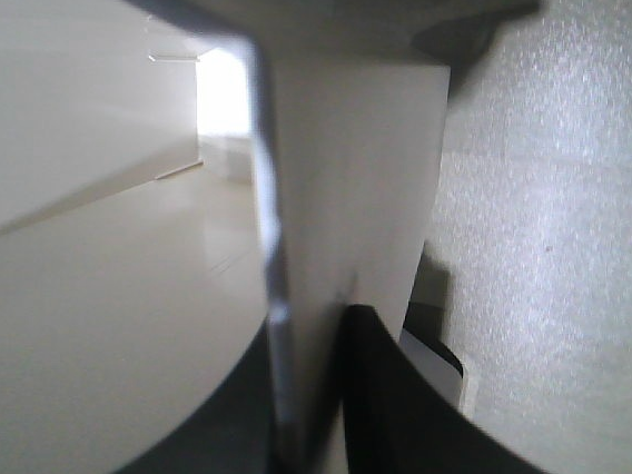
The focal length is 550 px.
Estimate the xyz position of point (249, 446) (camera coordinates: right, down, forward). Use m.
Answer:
(-0.008, 0.026, 0.070)

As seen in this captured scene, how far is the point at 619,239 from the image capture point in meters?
0.634

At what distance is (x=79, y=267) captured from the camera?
0.370 m

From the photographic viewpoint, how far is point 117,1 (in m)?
0.480

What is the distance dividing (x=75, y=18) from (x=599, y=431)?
2.322 feet

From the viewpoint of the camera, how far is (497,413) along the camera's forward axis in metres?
0.718

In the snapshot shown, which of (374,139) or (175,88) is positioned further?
(175,88)

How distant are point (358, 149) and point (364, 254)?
31mm

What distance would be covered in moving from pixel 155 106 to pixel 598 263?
51.7 cm

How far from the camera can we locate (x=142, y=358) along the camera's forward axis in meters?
0.278

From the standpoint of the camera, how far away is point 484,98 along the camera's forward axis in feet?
2.149

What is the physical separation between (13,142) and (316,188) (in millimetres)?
345

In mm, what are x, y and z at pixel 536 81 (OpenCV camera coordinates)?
(254, -179, 631)

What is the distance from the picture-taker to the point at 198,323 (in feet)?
1.060

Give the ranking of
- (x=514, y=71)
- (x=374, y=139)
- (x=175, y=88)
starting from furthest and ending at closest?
(x=514, y=71), (x=175, y=88), (x=374, y=139)

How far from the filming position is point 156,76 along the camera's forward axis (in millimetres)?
500

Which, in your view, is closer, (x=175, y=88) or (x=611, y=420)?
(x=175, y=88)

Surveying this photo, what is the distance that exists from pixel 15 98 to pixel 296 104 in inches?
13.60

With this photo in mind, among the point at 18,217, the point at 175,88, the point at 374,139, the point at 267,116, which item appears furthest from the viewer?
the point at 175,88

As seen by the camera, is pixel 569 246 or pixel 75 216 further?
pixel 569 246

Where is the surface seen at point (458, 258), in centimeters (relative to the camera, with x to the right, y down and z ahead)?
(18.2, 2.8, 70.5)

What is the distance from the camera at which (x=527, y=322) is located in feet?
2.253

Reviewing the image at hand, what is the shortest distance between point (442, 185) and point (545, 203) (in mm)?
122
